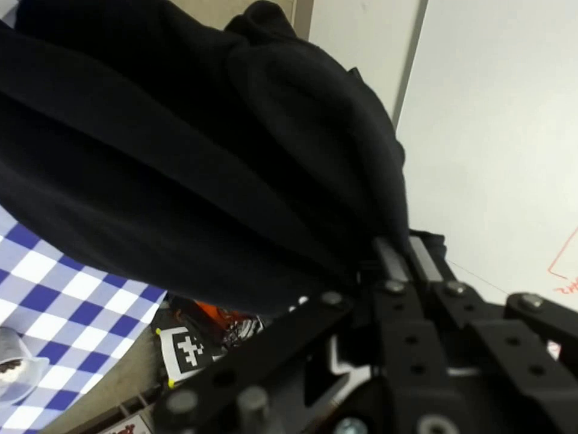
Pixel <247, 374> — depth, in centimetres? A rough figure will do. 9 cm
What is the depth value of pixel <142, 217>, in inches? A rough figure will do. 8 in
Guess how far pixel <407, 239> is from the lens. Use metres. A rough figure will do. 0.16 m
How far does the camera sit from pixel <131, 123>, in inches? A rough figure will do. 7 in
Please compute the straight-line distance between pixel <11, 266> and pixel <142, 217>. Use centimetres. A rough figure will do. 56 cm
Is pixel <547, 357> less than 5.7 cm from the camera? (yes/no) no
